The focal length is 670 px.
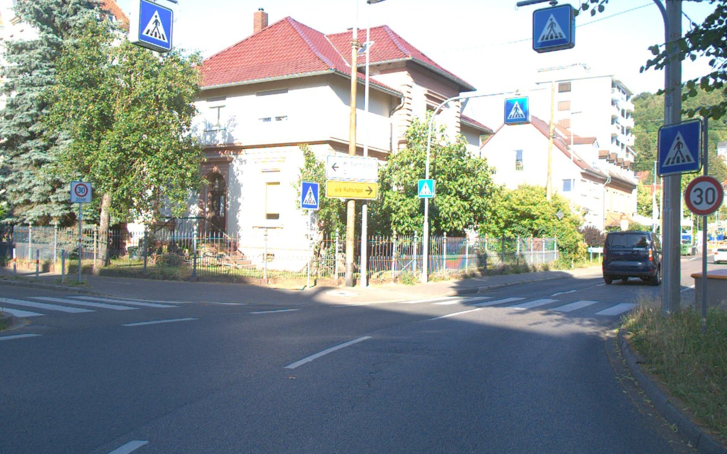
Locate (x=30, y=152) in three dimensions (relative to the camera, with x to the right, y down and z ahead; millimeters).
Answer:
(-14031, -2968, 28189)

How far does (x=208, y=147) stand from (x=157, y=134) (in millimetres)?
6086

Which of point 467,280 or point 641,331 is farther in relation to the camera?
point 467,280

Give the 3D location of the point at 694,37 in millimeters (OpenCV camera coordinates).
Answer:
(3385, -1845, 6900)

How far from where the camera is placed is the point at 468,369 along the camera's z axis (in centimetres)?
806

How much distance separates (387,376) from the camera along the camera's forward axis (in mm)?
7641

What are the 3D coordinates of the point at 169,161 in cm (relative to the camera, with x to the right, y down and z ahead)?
(-645, -207, 2227)

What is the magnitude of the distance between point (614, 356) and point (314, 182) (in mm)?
14287

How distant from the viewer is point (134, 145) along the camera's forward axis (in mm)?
21836

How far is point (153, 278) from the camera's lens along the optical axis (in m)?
21.6

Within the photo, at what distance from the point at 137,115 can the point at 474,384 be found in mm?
17874

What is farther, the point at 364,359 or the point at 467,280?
the point at 467,280

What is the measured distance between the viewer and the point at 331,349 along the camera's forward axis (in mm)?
9367

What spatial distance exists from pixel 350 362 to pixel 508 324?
16.7ft

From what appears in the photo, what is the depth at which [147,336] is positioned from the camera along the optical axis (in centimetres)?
1033

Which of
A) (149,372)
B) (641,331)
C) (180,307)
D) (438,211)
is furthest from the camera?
(438,211)

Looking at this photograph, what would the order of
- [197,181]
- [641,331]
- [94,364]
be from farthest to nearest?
1. [197,181]
2. [641,331]
3. [94,364]

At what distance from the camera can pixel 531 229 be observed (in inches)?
1548

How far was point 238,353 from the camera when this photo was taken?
8.87 meters

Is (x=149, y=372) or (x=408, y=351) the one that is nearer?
(x=149, y=372)

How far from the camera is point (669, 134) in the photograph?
11.0 meters

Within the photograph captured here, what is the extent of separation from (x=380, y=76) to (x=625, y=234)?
1199cm

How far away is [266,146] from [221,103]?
345cm
